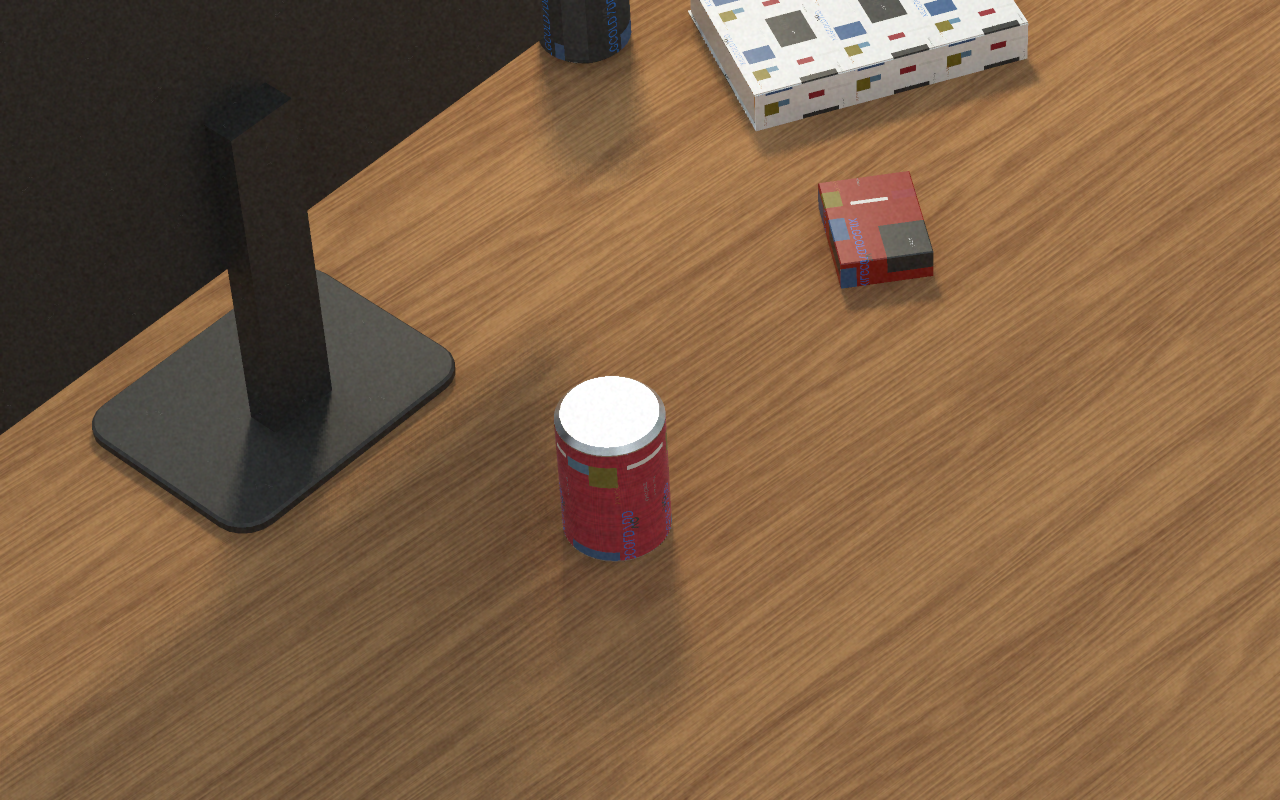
- range the can @ (613,468) to the book @ (850,49) (metres): 0.52
- the book @ (850,49) depth estimate (metres): 3.11
- Distance (the monitor @ (206,186), the box @ (875,229)) (metres): 0.51
